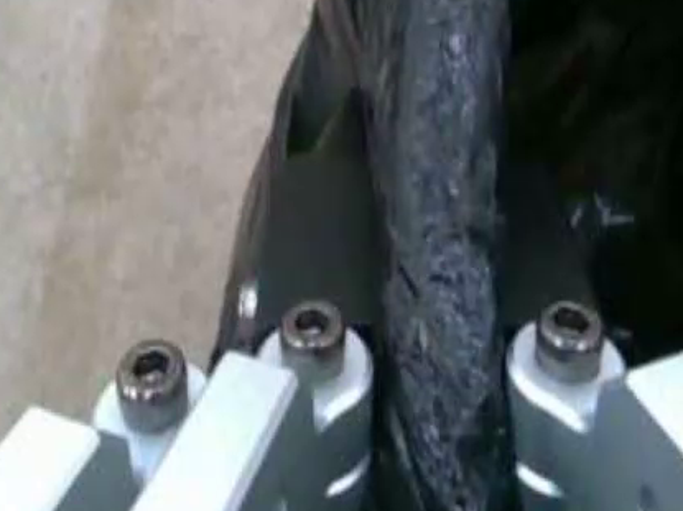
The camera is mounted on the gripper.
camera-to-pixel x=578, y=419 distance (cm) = 9.0
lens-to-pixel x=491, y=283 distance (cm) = 9.8
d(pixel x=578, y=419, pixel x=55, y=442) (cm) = 5.6
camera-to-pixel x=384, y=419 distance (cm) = 9.6
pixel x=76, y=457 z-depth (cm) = 8.4
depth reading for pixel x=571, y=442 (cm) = 9.0
